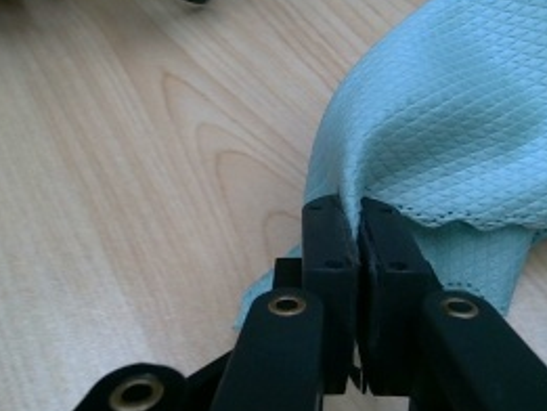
[request] The spot at pixel (307, 244) to the spot at pixel (514, 384), how far?
(A) 3.0 inches (B) 0.5 inches (C) 0.9 inches (D) 1.6 inches
[reply] (D)
[request] Is it more than 2 inches from the camera to the spot at pixel (478, 149)?
(A) Yes (B) No
[reply] (A)
[request] Length of the straight line joining the spot at pixel (478, 149) and the spot at pixel (315, 265)?
(A) 4.0 inches (B) 2.0 inches
[reply] (B)
[request] dist the spot at pixel (24, 204) to the spot at pixel (499, 145)?
(A) 2.7 inches (B) 11.0 inches (C) 5.5 inches (D) 22.1 inches
[reply] (C)
[request] Please compare the spot at pixel (307, 244) and the spot at pixel (89, 162) and say which is nearer to the camera.
(A) the spot at pixel (89, 162) (B) the spot at pixel (307, 244)
[reply] (B)
[request] Depth estimate for the spot at pixel (499, 145), please.
(A) 0.7 inches (B) 3.9 inches (C) 2.2 inches (D) 1.2 inches
[reply] (B)
[request] Which is closest to the camera between the spot at pixel (24, 204) and the spot at pixel (514, 384)?
(A) the spot at pixel (24, 204) (B) the spot at pixel (514, 384)
[reply] (B)
[request] The spot at pixel (315, 265) is how far from the camera?
(A) 1.4 inches (B) 3.0 inches
[reply] (B)
